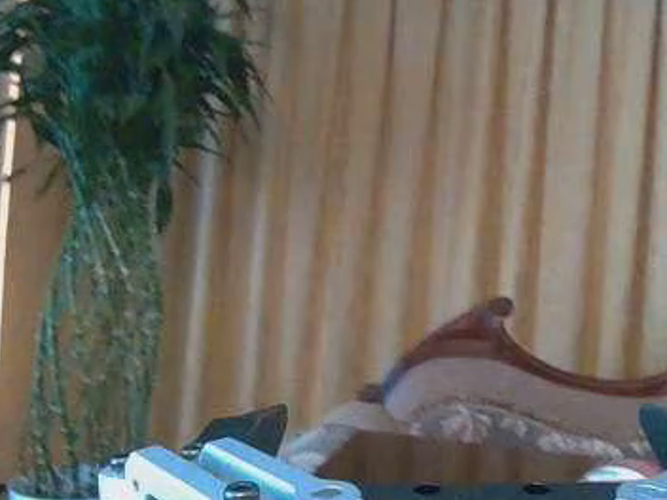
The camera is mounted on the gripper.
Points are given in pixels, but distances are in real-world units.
Q1. Measure how far the spot at (33,336) and the spot at (573,139) are from each other. Answer in a sentence.
A1. The vector from the spot at (33,336) to the spot at (573,139) has a length of 196 centimeters.

Q2. Could you figure out which of the spot at (573,139) and the spot at (33,336) is farther away? Answer in a sentence.
A2. Comparing how far the spot at (573,139) and the spot at (33,336) are from the camera, the farther is the spot at (33,336).

Q3. Estimate how far from the lens the spot at (180,332) is. Answer in a sentence.
A3. The distance from the camera to the spot at (180,332) is 265 centimeters.

Q4. Depth estimate for the spot at (666,332), please. Answer in a sentence.
A4. The spot at (666,332) is at a depth of 224 centimeters.

Q5. Could you estimate how far the spot at (520,332) is from the camera? Answer in a sentence.
A5. From the lens, the spot at (520,332) is about 236 centimeters away.

Q6. Report the depth value at the spot at (459,205). Answer in a sentence.
A6. Judging by eye, the spot at (459,205) is 244 centimeters from the camera.

Q7. what is distance of the spot at (576,230) to the camera
Answer in a sentence.
A7. The distance from the camera to the spot at (576,230) is 234 centimeters.

